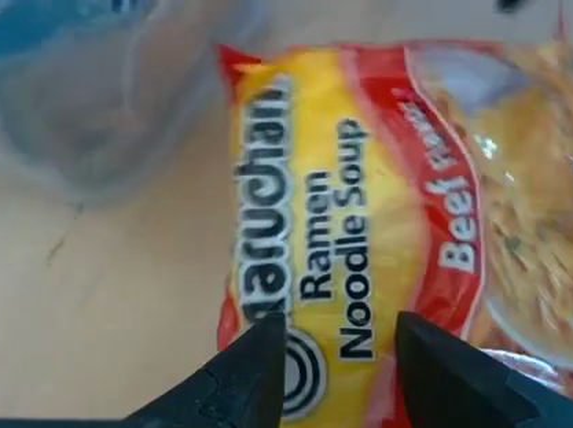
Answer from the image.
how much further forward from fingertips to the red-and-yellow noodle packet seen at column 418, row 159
2.8 cm.
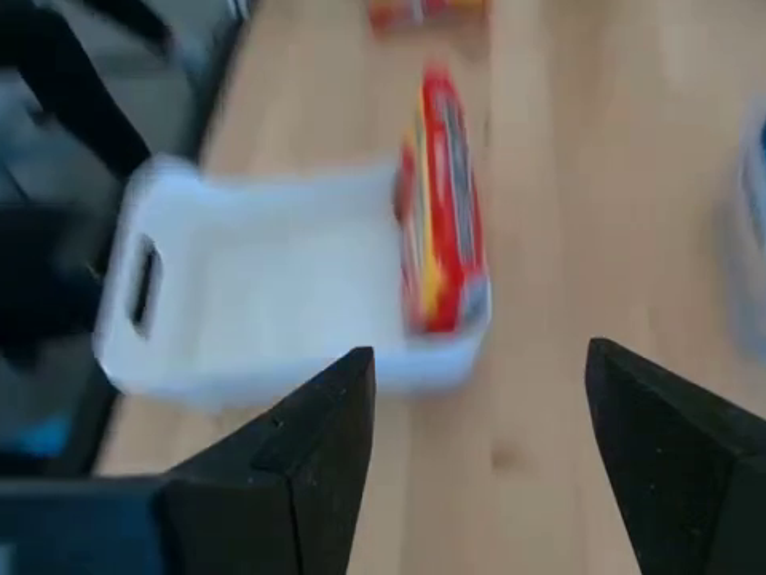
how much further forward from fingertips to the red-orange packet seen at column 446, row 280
11.7 cm.
